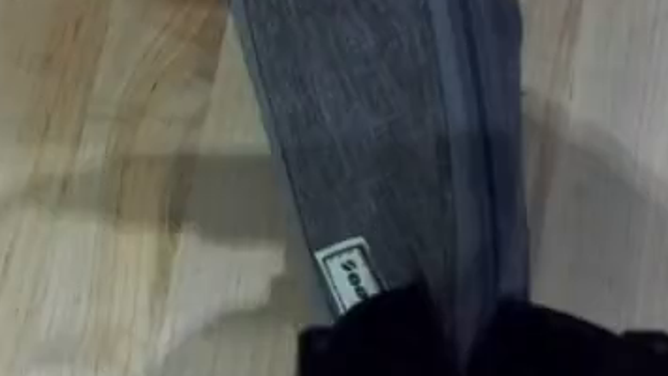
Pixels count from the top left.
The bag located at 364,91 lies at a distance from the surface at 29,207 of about 0.138 m.
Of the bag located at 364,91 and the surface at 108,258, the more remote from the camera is the surface at 108,258.
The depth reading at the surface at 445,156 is 0.198 m.
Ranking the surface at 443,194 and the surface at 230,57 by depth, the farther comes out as the surface at 230,57.
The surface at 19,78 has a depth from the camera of 0.264 m.
